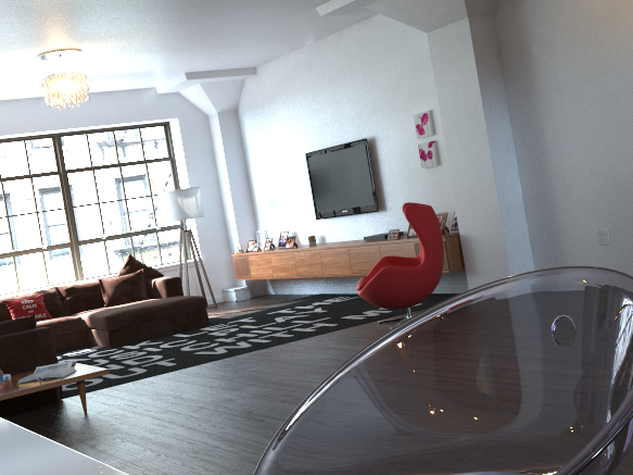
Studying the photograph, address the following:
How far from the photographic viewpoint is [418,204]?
8378mm

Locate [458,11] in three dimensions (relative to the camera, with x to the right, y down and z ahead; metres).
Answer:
(1.27, -2.01, 8.49)

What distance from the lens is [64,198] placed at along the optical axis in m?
12.5

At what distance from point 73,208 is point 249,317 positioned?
3.34 meters

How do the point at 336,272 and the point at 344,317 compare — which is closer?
the point at 344,317

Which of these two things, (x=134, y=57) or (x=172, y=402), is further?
(x=134, y=57)

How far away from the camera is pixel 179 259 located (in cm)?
1258

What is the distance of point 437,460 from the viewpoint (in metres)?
1.26

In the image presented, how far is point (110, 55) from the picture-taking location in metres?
10.0

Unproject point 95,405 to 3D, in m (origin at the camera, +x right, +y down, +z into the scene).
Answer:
(-1.53, 1.16, 6.73)

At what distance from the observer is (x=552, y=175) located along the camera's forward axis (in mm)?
8375

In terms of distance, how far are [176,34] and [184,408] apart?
4.55 meters

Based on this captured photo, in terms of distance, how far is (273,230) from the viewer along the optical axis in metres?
12.8

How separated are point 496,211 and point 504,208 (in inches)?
2.9

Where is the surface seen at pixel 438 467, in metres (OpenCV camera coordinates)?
(0.16, 0.29, 1.24)

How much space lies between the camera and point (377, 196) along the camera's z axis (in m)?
10.6

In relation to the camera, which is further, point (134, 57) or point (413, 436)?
point (134, 57)

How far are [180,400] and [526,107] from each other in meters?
4.12

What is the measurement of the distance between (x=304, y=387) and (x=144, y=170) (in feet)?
24.7

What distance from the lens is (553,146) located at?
8.31 metres

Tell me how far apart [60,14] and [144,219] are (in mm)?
5435

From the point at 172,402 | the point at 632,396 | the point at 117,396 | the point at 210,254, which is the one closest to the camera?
the point at 632,396

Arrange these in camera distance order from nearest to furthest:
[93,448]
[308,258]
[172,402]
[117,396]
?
[93,448] → [172,402] → [117,396] → [308,258]
